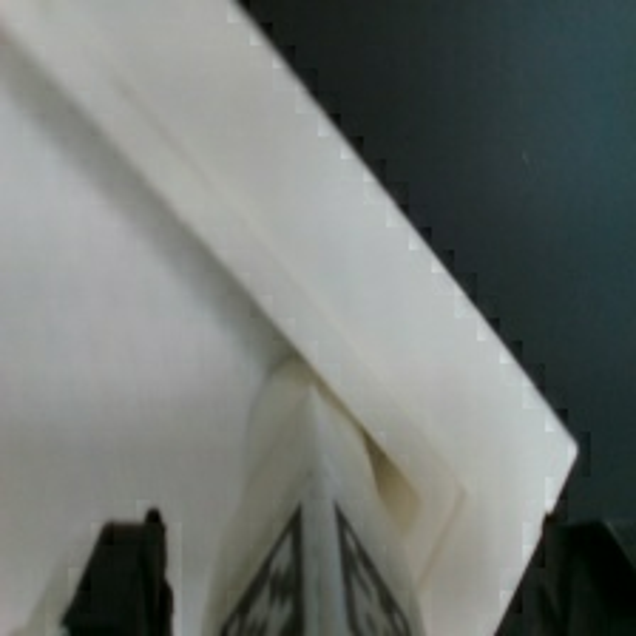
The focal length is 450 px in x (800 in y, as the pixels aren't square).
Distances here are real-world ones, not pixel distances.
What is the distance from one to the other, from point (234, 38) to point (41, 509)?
0.095 meters

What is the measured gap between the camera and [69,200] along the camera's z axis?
0.116m

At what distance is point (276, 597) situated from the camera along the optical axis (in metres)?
0.071

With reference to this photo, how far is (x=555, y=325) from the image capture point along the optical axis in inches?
5.30

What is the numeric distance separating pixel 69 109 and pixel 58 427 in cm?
4.9

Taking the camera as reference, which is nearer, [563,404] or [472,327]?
[472,327]

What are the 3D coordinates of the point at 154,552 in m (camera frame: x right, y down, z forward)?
(-0.029, 0.023, 0.079)

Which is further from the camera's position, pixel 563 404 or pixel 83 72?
pixel 563 404

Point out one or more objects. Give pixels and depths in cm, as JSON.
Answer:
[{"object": "leg", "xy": [322, 526], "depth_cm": 6.6}]

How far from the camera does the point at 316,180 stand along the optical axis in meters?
0.096

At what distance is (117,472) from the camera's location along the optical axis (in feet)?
0.419

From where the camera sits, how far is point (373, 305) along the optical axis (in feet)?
0.330

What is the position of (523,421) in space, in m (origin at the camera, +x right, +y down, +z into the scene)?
(0.048, 0.015, 0.108)

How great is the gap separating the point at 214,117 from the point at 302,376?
0.042 metres

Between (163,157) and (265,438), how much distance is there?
4.3 centimetres

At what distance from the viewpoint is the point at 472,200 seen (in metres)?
0.127

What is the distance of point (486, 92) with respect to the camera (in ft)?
0.406

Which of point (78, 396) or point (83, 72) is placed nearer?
point (83, 72)
